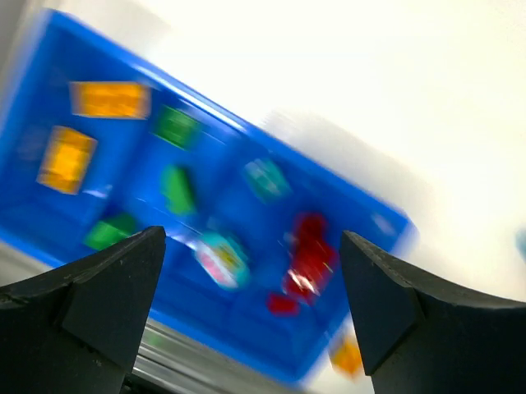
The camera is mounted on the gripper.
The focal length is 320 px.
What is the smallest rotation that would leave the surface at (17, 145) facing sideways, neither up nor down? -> 0 degrees
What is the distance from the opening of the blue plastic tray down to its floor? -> 8.0 centimetres
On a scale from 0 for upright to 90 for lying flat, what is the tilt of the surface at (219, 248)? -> 83 degrees
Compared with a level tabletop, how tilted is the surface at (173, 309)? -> 90 degrees
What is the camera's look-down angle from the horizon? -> 78 degrees
